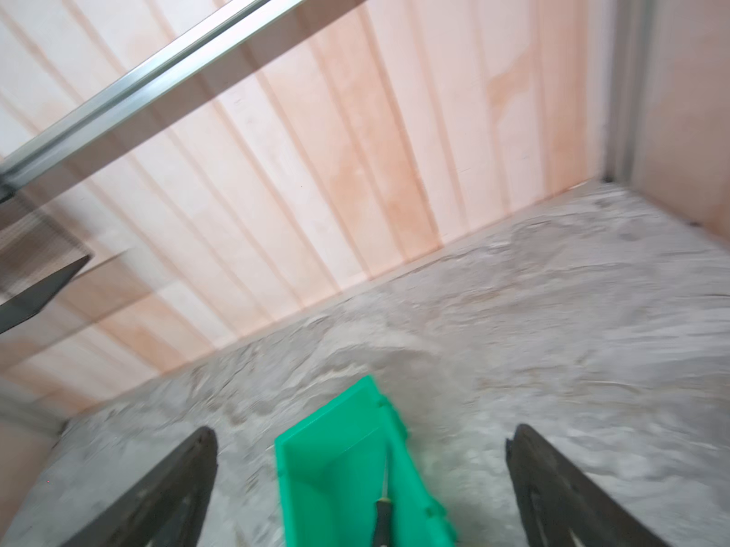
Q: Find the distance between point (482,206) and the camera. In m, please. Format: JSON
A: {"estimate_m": 0.480}
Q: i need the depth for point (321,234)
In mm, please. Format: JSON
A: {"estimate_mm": 487}
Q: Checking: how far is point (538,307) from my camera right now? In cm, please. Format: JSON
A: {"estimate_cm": 36.8}
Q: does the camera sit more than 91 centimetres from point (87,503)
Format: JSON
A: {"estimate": false}
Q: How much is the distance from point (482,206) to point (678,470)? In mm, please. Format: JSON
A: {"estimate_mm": 347}
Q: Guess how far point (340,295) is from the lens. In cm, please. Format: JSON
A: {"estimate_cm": 55.3}
